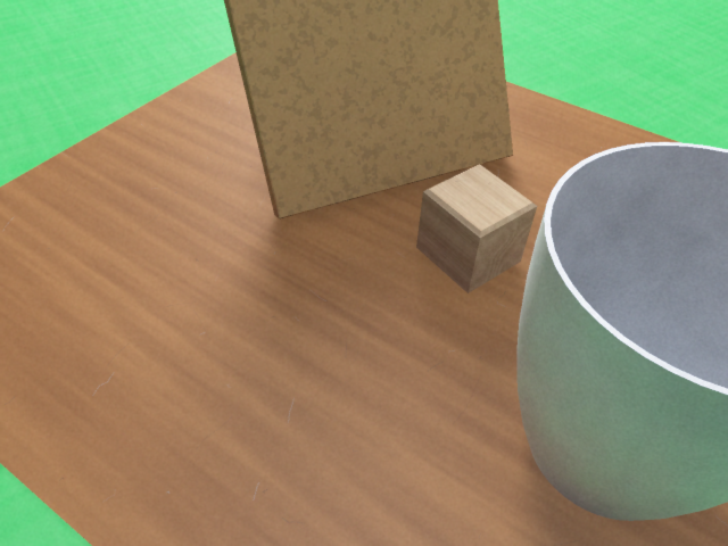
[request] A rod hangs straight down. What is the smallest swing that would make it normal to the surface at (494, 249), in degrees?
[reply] 90 degrees
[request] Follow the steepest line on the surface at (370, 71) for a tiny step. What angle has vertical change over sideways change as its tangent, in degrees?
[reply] 61 degrees
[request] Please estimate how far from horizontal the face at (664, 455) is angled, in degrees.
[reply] 85 degrees
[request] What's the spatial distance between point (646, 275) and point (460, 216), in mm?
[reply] 65 mm
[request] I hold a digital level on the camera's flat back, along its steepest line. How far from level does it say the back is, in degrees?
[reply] 43 degrees
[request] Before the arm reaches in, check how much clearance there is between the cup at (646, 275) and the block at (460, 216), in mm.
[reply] 37 mm
